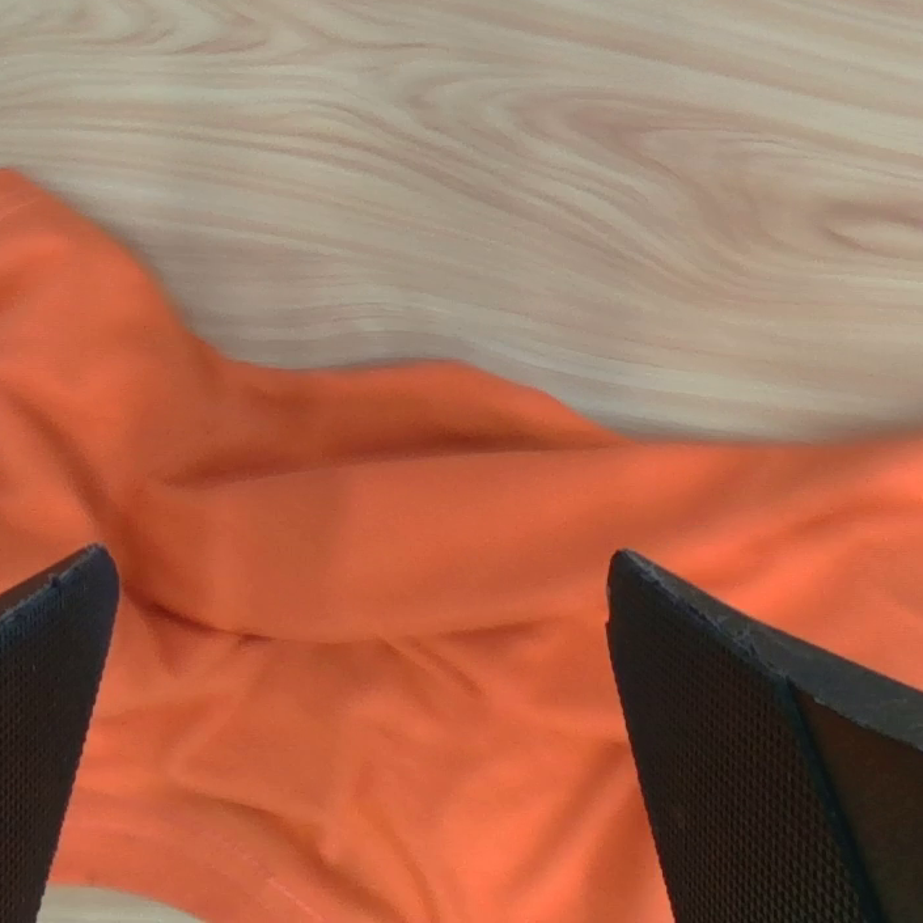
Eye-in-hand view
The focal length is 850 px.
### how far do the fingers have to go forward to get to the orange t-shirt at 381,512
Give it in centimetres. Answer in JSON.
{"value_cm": 8.3}

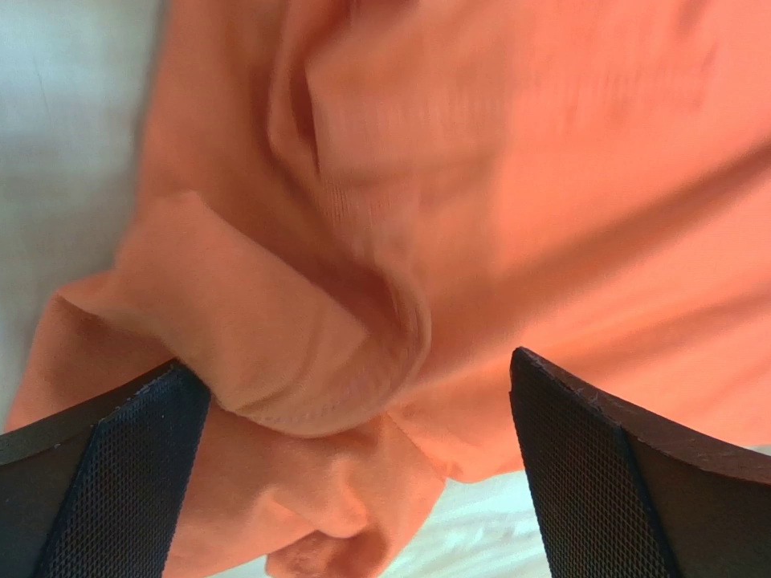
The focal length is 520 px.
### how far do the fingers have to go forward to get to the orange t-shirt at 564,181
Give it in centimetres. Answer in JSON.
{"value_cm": 6.6}

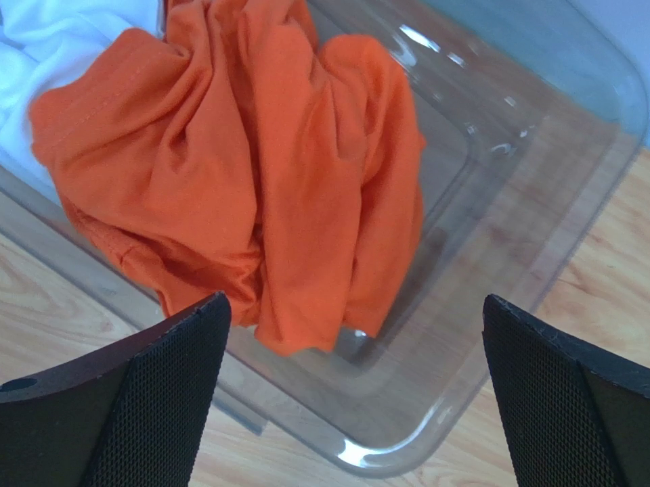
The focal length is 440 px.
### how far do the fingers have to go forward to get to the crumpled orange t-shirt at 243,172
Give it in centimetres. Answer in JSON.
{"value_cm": 11.2}

